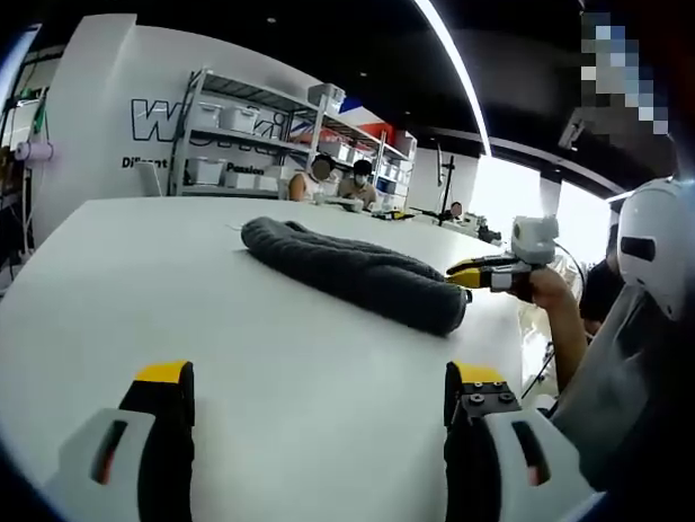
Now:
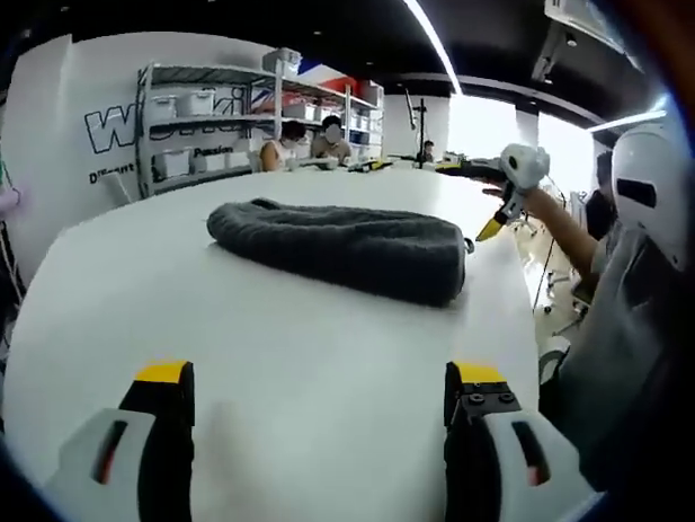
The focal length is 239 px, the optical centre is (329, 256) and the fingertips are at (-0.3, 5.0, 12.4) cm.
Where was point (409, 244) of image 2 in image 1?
[420, 276]
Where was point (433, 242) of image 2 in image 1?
[440, 281]
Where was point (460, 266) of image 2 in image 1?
[462, 301]
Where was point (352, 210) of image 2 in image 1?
[373, 246]
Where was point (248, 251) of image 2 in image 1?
[275, 262]
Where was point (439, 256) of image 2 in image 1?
[445, 288]
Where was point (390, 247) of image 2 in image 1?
[404, 276]
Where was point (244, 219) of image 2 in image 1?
[278, 233]
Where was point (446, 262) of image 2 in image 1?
[451, 293]
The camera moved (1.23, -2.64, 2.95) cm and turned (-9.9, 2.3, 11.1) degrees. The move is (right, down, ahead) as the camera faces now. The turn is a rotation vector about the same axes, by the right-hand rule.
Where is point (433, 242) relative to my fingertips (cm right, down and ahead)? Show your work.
Same point in image 1: (440, 281)
Lens distortion: small
Without the rotation = (440, 281) rotated by (9.9, -2.3, -11.1) degrees = (428, 219)
Parallax in y = 219 - 242 = -23 px
Pixels from centre = 219 - 256 = -37 px
Depth = (focal length · move down - pixels from centre · move ahead) / parallax = (239 · (-2.64) - (-37) · 2.95) / (-23) = (-630.96 - (-109.15)) / (-23) = -521.81 / (-23) = 22.7 cm
Right of the camera ≈ 10.6 cm
Down from the camera ≈ -1.4 cm
From the fingertips = (right, down, depth) - fingertips = (10.6, -1.4, 22.7) - (-0.3, 5.0, 12.4) = (10.9, -6.4, 10.3) cm
Is that point where the fingertips would close? no
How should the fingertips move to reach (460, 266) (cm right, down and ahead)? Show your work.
Same point in image 1: (462, 301)
Lens distortion: too large to triangulate
Depth ≈ 20.0 cm
Right of the camera ≈ 12.3 cm
Down from the camera ≈ 0.9 cm
From the fingertips = (right, down, depth) - fingertips = (12.3, 0.9, 20.0) - (-0.3, 5.0, 12.4) = (12.6, -4.1, 7.6) cm
Is that point where the fingertips would close? no
